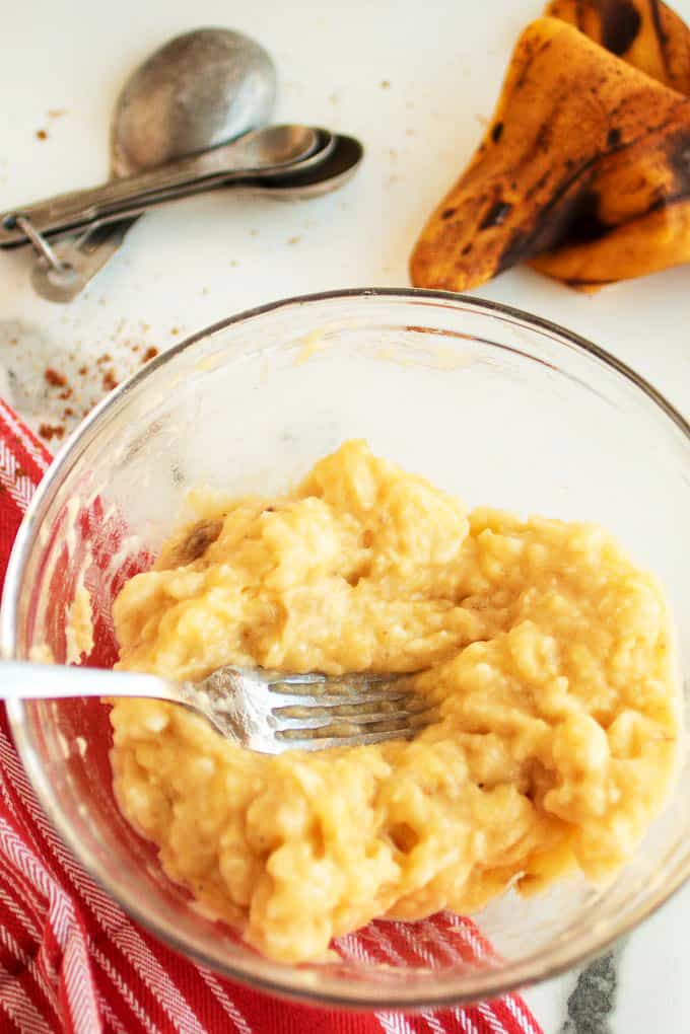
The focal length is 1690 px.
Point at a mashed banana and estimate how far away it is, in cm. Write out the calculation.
Position in the image: (484, 665)
Edge pixels: (116, 727), (671, 681)
Apparent size = √((671 − 116)² + (727 − 681)²) = 557 px
Physical size ≈ 13.0 cm
Depth = focal length × physical size ÷ apparent size = 1690 × 13.0 ÷ 557 = 39.4 cm
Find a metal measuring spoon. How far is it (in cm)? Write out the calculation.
Position in the image: (169, 128)
Edge pixels: (40, 294), (245, 35)
Apparent size = √((245 − 40)² + (294 − 35)²) = 330 px
Physical size ≈ 10.3 cm
Depth = focal length × physical size ÷ apparent size = 1690 × 10.3 ÷ 330 = 52.7 cm
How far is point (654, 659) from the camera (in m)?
0.399
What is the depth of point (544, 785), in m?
0.393
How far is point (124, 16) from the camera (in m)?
0.553
